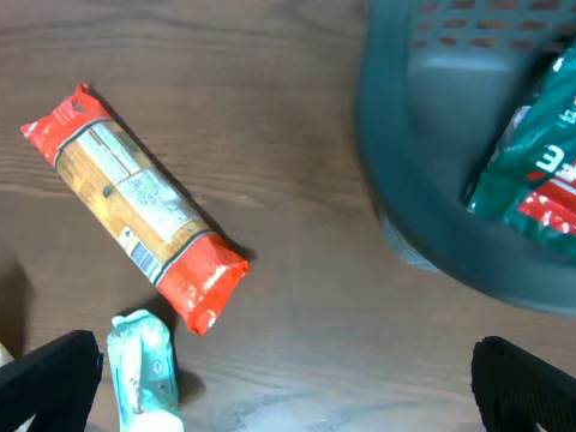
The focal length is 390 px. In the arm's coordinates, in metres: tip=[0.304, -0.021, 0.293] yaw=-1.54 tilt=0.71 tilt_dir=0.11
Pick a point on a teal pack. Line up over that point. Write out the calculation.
Teal pack: pixel (573, 186)
Spot straight below the gripper: (303, 326)
Gap right in the image ≈ 0.224 m
Gap up in the image ≈ 0.115 m
Image right, in the arm's axes = (cos(yaw), sin(yaw)) = (cos(-1.54), sin(-1.54)) = (0.031, -1.000)
Image up, in the arm's axes = (-sin(yaw), cos(yaw)) = (1.000, 0.031)
Move = gap right · image right + gap up · image up = 0.224 · (0.031, -1.000) + 0.115 · (1.000, 0.031) = (0.122, -0.220) m
Goal = tip + move = (0.304, -0.021) + (0.122, -0.220) = (0.426, -0.241) m
Length of the move = √(0.122² + (-0.220)²) = 0.252 m
Already lined up (within 0.02 m)? 0.252 ≥ 0.02, so no
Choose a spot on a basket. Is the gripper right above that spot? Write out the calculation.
Basket: pixel (457, 53)
Spot straight below the gripper: (303, 326)
Gap right in the image ≈ 0.163 m
Gap up in the image ≈ 0.277 m
Image right, in the arm's axes = (cos(yaw), sin(yaw)) = (cos(-1.54), sin(-1.54)) = (0.031, -1.000)
Image up, in the arm's axes = (-sin(yaw), cos(yaw)) = (1.000, 0.031)
Move = gap right · image right + gap up · image up = 0.163 · (0.031, -1.000) + 0.277 · (1.000, 0.031) = (0.282, -0.154) m
Goal = tip + move = (0.304, -0.021) + (0.282, -0.154) = (0.586, -0.175) m
Length of the move = √(0.282² + (-0.154)²) = 0.321 m
Lined up (within 0.02 m)? 0.321 ≥ 0.02, so no
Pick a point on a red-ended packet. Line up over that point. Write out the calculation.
Red-ended packet: pixel (189, 263)
Spot straight below the gripper: (303, 326)
Gap right in the image ≈ -0.108 m
Gap up in the image ≈ 0.058 m
Image right, in the arm's axes = (cos(yaw), sin(yaw)) = (cos(-1.54), sin(-1.54)) = (0.031, -1.000)
Image up, in the arm's axes = (-sin(yaw), cos(yaw)) = (1.000, 0.031)
Move = gap right · image right + gap up · image up = -0.108 · (0.031, -1.000) + 0.058 · (1.000, 0.031) = (0.055, 0.110) m
Goal = tip + move = (0.304, -0.021) + (0.055, 0.110) = (0.359, 0.089) m
Length of the move = √(0.055² + 0.110²) = 0.123 m
Already lined up (within 0.02 m)? 0.123 ≥ 0.02, so no
